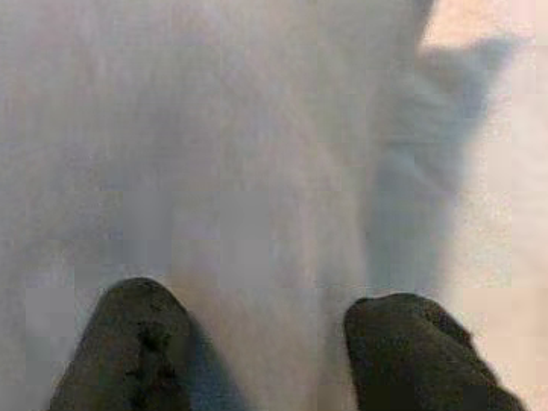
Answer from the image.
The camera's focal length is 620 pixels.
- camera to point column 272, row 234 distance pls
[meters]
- Approx. 0.108 m
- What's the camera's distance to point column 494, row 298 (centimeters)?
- Approx. 19.8 cm
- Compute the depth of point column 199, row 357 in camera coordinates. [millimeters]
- Approx. 97 mm
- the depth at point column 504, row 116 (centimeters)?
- Approx. 25.7 cm
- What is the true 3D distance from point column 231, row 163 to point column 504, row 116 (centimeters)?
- Approx. 17.6 cm
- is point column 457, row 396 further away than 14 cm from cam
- No
